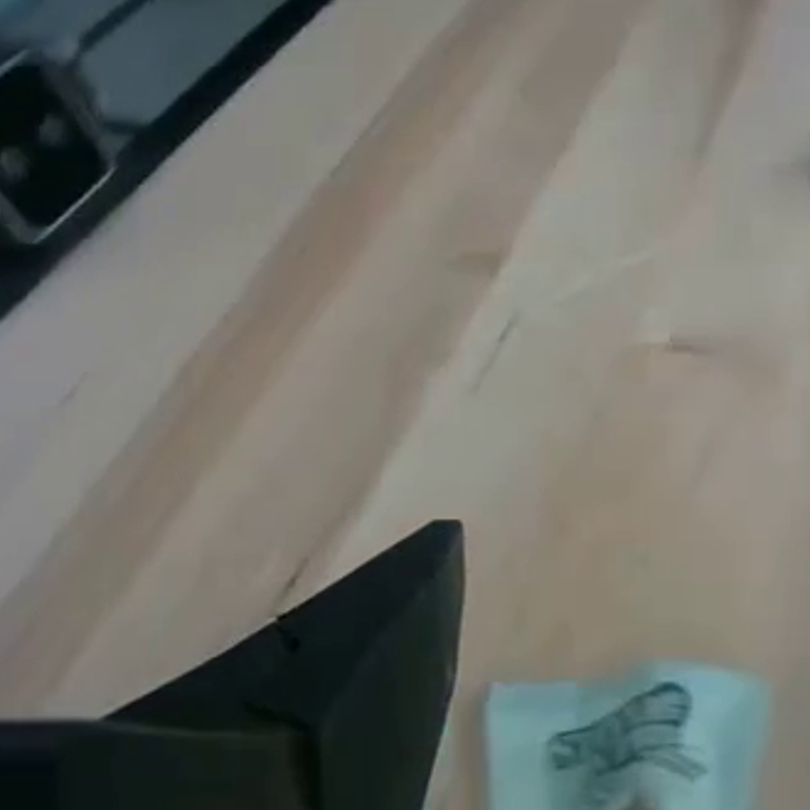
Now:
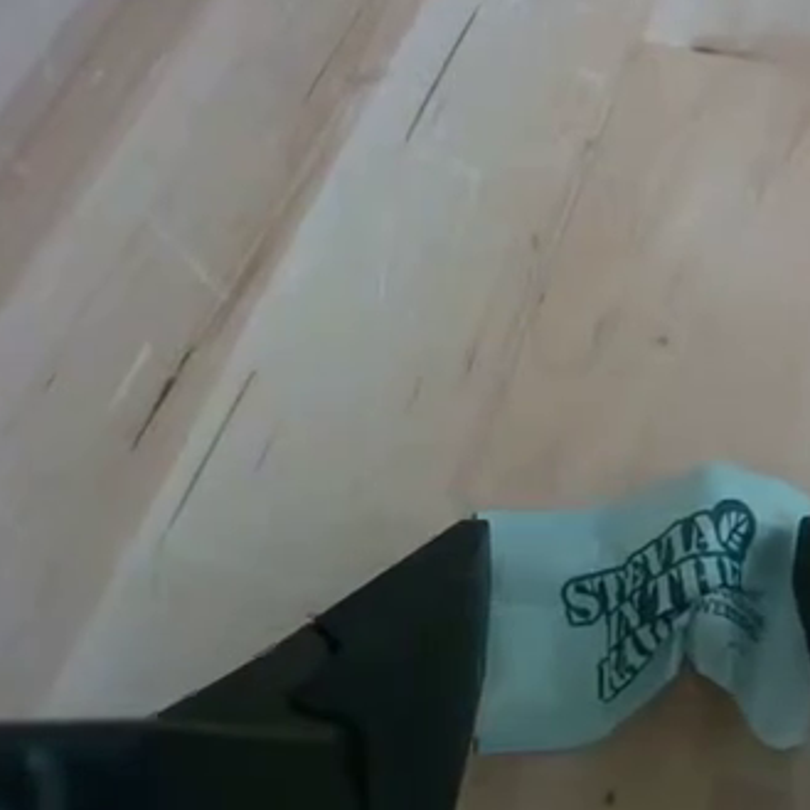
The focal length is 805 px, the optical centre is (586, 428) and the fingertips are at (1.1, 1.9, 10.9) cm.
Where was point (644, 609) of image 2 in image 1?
[609, 758]
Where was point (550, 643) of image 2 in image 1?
[538, 781]
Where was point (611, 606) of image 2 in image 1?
[585, 756]
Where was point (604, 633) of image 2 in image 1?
[578, 775]
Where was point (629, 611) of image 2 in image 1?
[597, 760]
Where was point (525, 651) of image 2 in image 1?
[519, 785]
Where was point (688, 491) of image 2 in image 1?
[641, 678]
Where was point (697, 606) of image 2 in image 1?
[645, 759]
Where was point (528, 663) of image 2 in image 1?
[521, 794]
